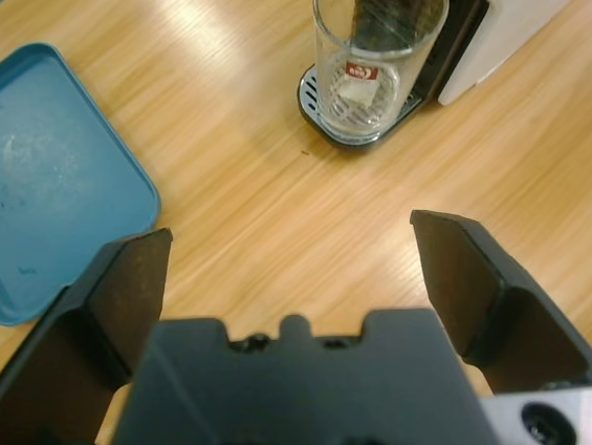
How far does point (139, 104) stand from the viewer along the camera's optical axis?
29.6 cm

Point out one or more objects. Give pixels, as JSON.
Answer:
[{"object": "empty glass", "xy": [377, 58]}]

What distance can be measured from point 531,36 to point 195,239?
1.133ft

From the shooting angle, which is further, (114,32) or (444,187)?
(114,32)

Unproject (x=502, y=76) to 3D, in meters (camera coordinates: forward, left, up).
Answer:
(0.289, -0.182, 0.128)

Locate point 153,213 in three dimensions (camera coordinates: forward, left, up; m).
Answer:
(0.256, 0.118, 0.007)

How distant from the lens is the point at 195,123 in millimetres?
288

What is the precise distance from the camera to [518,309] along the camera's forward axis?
0.072 metres

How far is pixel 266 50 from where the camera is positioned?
1.004 feet

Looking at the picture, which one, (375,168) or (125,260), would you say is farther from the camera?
(375,168)

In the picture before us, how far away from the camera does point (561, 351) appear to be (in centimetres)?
6.1

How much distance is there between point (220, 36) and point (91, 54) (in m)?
0.129

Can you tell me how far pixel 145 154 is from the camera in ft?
0.923

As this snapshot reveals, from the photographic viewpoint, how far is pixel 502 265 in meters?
0.077

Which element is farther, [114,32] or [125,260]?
[114,32]

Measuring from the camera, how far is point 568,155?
266 millimetres

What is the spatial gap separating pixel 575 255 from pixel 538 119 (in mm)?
119
